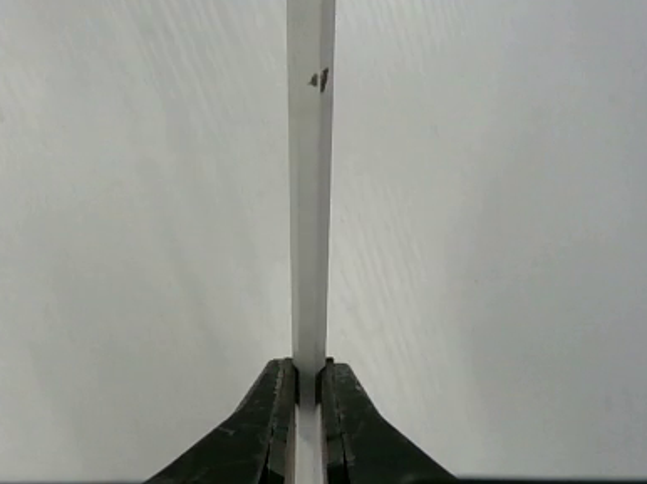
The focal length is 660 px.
Estimate the camera's range to the spot at pixel 448,290. I need it in metres. Answer in JSON. Answer: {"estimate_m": 0.28}
Estimate the camera's range to the spot at pixel 557,342. I need it in metres. Answer in JSON. Answer: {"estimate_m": 0.29}
Estimate the camera's range to the spot at pixel 414,461. I need it in metres. Answer in JSON. Answer: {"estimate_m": 0.09}
Estimate the camera's range to the spot at pixel 341,104. I need it in metres. Answer in JSON. Answer: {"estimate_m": 0.26}
